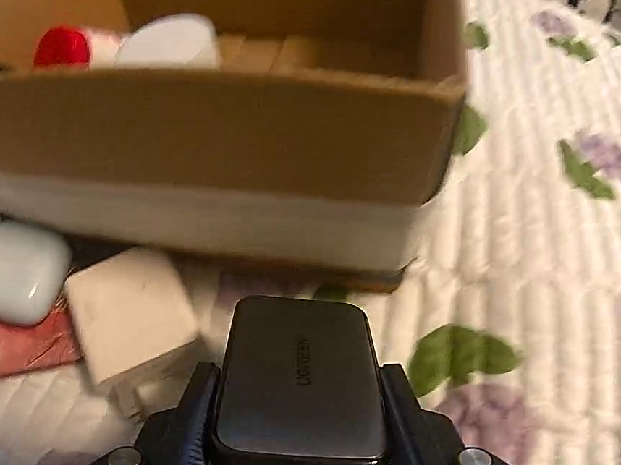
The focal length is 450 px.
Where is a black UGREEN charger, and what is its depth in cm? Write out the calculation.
Position in the image: (297, 427)
Edges: (214, 413), (385, 423)
Size in pixels = √((385 − 214)² + (423 − 413)²) = 171 px
Physical size ≈ 3.7 cm
Distance = focal length × physical size ÷ size in pixels = 450 × 3.7 ÷ 171 = 9.7 cm
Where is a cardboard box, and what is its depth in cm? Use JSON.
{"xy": [326, 119], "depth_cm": 10.1}
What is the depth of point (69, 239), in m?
0.185
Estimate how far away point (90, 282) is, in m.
0.169
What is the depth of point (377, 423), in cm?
9.2
